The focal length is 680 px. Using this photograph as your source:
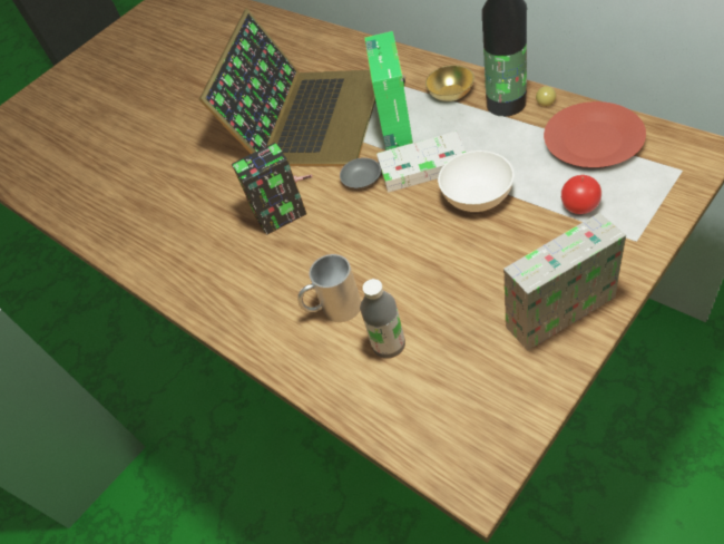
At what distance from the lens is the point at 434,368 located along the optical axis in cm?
116.0

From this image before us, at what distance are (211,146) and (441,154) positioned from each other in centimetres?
57.8

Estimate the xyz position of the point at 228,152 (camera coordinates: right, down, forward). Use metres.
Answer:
(-0.318, -0.285, 1.623)

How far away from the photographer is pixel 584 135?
1.429 meters

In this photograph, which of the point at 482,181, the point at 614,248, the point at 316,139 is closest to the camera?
the point at 614,248

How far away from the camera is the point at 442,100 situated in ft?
5.161

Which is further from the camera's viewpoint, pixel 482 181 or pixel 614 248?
pixel 482 181

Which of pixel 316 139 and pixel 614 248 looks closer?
pixel 614 248

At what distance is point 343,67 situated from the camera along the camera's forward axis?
1.746 meters

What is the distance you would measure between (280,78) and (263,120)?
0.153 meters

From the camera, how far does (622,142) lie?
139.7 cm

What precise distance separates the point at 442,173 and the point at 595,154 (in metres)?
0.313

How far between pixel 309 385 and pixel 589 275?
50.2cm

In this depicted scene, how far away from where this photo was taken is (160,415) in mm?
2317

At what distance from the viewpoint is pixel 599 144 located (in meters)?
1.405

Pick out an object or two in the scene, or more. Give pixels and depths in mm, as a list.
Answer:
- bowl [360,173]: 1487 mm
- ball [546,96]: 1481 mm
- plate [595,134]: 1425 mm
- box [563,280]: 1048 mm

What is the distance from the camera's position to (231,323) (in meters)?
1.301

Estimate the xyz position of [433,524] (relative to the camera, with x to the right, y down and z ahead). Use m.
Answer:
(0.204, 0.719, 1.922)
